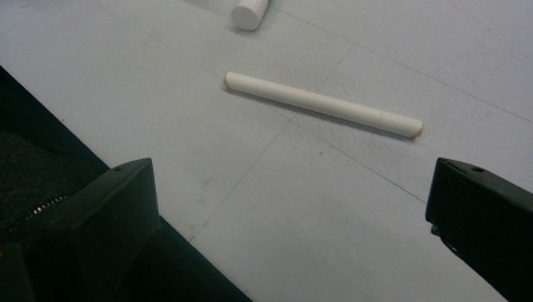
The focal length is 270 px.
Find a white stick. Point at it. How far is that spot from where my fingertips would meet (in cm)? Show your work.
Where the fingertips would meet: pixel (287, 166), depth ≈ 11.2 cm
White stick: pixel (385, 121), depth ≈ 18.7 cm
Forward = object depth − fingertip depth = 18.7 − 11.2 = 7.5 cm
Right of the fingertips ≈ 7.3 cm
Down from the fingertips ≈ -2.7 cm
Distance = √(forward² + right² + down²) = √(7.5² + 7.3² + (-2.7)²) = 10.8 cm
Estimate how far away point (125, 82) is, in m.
0.238
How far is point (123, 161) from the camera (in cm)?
20.5
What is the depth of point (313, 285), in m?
0.158
